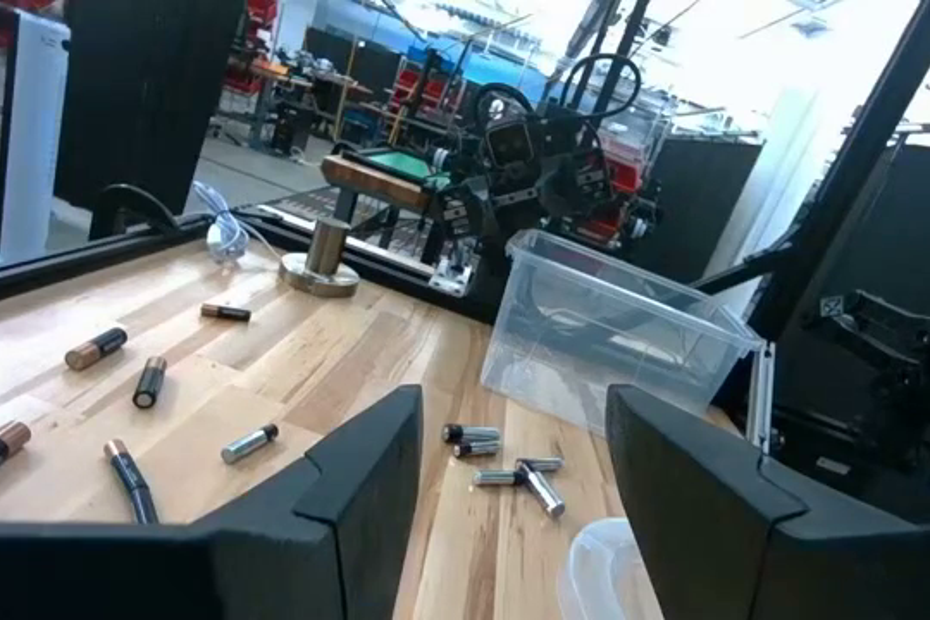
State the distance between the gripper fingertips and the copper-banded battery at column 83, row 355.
0.391m.
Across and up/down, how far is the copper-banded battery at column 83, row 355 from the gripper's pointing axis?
0.281m left; 0.102m down.
